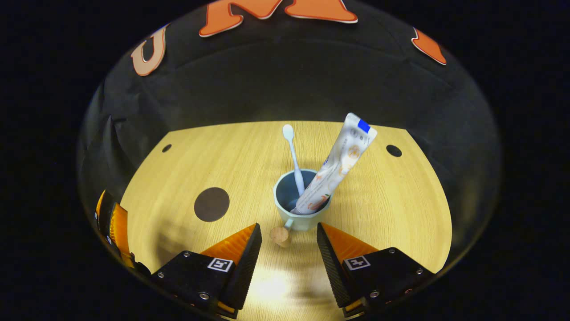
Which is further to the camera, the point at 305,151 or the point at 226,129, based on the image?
the point at 226,129

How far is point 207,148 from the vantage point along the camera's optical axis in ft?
1.377

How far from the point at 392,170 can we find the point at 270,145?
34.8 cm

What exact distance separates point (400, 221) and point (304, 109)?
1.408 ft

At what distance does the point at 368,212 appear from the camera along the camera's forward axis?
0.236 meters

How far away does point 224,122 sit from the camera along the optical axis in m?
0.488

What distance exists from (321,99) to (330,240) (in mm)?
389

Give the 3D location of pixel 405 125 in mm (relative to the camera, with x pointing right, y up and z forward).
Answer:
(446, 166, 377)

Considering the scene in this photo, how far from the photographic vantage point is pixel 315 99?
1.193ft

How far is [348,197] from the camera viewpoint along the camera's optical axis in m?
0.267

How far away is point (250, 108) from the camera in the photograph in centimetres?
41.6

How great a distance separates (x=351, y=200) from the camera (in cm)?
26.2

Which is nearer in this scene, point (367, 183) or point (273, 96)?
point (367, 183)

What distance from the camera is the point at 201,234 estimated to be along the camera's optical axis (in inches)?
8.87

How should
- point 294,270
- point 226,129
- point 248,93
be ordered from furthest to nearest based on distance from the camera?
point 226,129, point 248,93, point 294,270

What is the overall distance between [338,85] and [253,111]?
27.4 cm

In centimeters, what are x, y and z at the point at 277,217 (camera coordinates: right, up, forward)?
(-1.6, -11.5, 25.3)

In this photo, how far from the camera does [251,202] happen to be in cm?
28.0

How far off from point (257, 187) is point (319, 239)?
20.8 cm

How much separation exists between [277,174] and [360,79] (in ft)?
1.149

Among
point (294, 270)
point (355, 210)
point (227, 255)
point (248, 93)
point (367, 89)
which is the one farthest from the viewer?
point (248, 93)

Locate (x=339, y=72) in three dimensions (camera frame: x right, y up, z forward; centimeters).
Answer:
(13.2, 25.6, 26.3)

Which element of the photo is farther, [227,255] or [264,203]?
[264,203]
